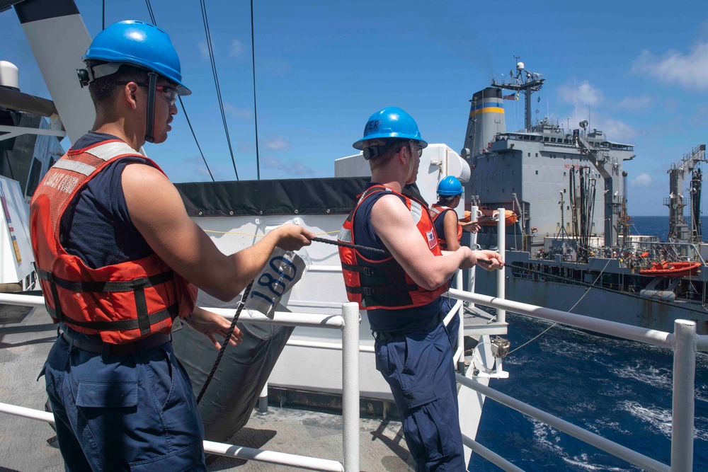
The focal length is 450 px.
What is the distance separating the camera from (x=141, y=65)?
1275 mm

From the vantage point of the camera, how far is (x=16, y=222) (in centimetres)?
656

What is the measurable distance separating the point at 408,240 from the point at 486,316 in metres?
6.09

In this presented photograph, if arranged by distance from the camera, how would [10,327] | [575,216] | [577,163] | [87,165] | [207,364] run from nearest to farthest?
1. [87,165]
2. [207,364]
3. [10,327]
4. [575,216]
5. [577,163]

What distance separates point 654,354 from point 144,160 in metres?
24.1

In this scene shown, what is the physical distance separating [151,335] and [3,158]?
9.72 m

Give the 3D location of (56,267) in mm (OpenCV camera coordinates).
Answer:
(-779, 82, 1172)

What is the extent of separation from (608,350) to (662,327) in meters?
3.33

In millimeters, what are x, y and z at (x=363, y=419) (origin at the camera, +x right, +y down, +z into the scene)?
(87, 1673, 4086)

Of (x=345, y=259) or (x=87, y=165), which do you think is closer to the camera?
(x=87, y=165)

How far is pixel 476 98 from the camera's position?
3938 cm

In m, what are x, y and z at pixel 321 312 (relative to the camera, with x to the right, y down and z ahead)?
(-0.35, 0.82, 4.82)

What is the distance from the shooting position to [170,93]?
138 cm

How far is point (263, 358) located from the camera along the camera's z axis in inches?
112

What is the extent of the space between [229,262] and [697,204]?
33.4 meters

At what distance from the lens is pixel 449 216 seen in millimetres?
4277

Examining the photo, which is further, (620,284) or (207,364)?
(620,284)

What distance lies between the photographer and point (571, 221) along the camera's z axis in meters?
33.3

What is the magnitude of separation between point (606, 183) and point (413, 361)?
35229mm

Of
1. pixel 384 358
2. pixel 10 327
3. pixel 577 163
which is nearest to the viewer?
pixel 384 358

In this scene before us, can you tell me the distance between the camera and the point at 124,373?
3.90ft

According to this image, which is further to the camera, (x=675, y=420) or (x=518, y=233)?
(x=518, y=233)

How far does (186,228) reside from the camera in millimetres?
1169
